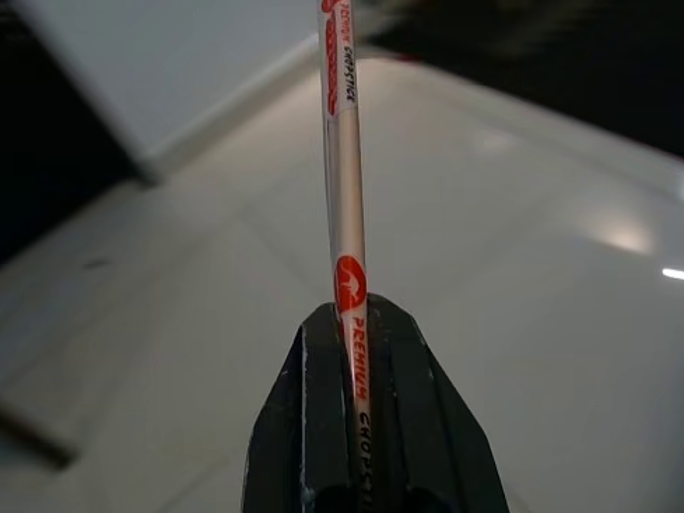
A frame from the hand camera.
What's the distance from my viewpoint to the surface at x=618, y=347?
~882 millimeters
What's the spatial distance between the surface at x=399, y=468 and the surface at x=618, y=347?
~913 millimeters
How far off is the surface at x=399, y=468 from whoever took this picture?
~70 millimeters
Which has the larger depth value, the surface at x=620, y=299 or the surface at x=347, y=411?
the surface at x=620, y=299
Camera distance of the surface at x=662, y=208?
~960 millimeters
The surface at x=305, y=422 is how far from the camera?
~74 millimeters
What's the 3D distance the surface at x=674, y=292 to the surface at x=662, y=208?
~149 millimeters
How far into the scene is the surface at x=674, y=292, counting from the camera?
~894 millimeters
